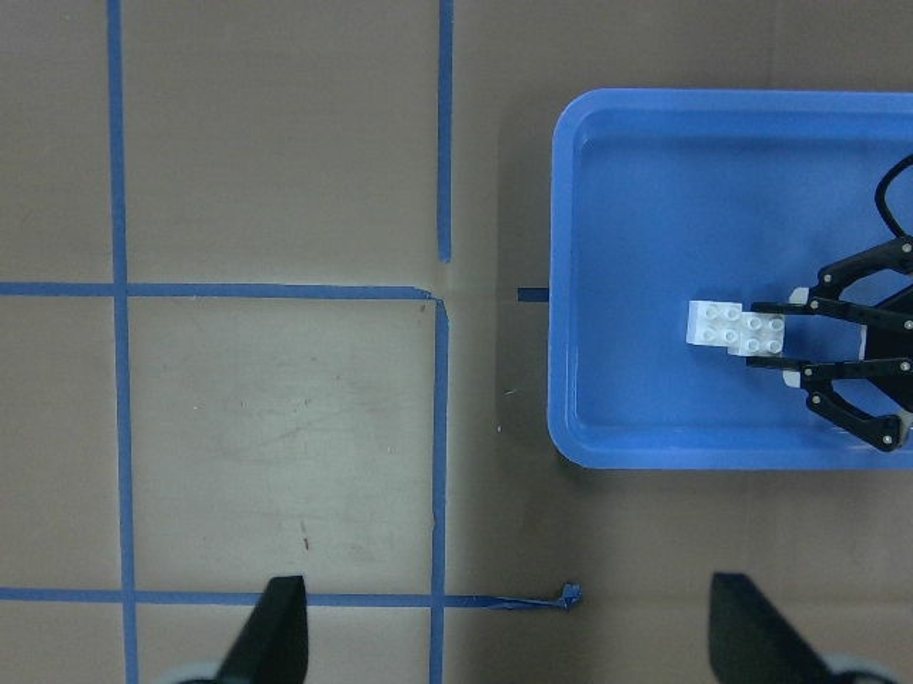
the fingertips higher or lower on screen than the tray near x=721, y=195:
Lower.
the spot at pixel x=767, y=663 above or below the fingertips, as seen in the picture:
Below.
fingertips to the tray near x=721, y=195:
Right by 17.8 cm, then up by 13.0 cm, then forward by 34.7 cm.
